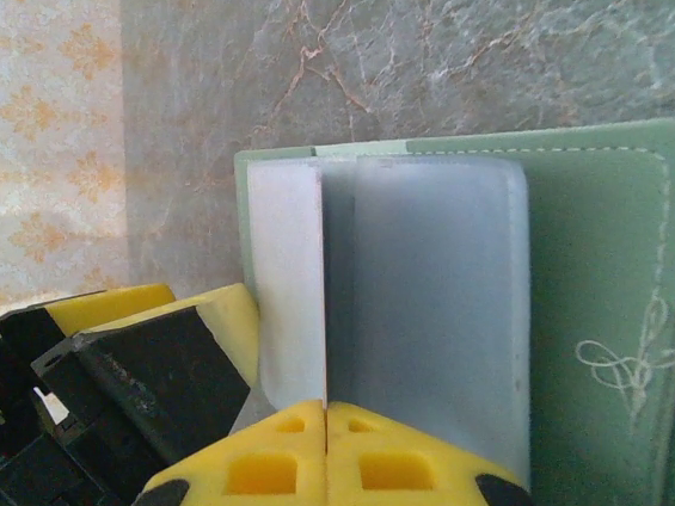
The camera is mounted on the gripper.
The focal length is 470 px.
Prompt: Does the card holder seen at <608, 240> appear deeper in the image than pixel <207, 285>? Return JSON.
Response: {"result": false}

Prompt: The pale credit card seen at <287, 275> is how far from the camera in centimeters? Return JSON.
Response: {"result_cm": 15.7}

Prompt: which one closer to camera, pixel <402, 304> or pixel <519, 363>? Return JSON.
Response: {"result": "pixel <519, 363>"}

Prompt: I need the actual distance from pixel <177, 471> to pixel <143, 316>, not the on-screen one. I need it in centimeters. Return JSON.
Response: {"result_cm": 9.2}

